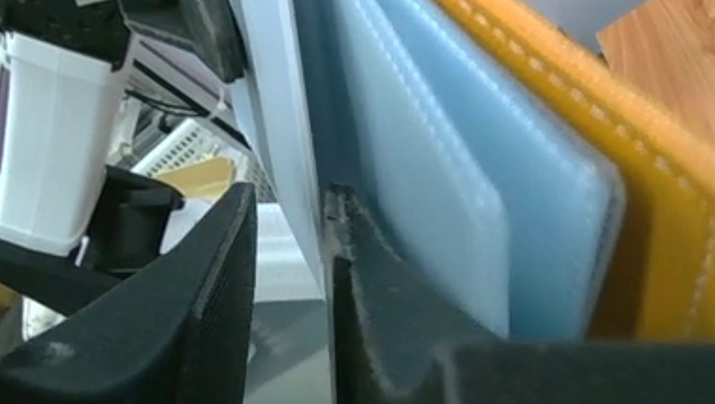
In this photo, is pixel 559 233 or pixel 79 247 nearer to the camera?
pixel 559 233

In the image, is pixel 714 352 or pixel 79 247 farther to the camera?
pixel 79 247

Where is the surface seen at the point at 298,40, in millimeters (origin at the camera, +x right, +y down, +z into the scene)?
(-10, -26, 129)

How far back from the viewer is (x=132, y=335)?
0.081 metres

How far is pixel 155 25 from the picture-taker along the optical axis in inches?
8.40

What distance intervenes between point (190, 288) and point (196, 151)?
2.939 ft

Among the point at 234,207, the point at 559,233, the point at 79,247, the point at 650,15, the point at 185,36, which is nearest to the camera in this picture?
the point at 559,233

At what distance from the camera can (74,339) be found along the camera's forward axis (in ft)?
0.258

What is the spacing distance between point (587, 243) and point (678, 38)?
61.5 cm

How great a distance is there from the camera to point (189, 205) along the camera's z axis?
0.539 meters

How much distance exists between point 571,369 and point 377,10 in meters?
0.092

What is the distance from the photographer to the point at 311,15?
5.04 inches

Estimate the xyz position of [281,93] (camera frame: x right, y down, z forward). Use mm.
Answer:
(-14, -19, 142)

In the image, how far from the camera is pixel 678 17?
660 mm

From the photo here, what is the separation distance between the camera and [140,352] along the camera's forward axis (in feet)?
0.247

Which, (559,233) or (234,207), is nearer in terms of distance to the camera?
(559,233)

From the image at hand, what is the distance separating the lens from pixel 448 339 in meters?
0.080

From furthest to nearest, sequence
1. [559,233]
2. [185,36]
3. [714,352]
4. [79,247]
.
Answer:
1. [79,247]
2. [185,36]
3. [559,233]
4. [714,352]

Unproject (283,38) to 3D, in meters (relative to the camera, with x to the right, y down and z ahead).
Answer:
(-0.012, -0.027, 0.130)

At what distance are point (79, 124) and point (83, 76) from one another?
3.5cm

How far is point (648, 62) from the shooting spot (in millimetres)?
660
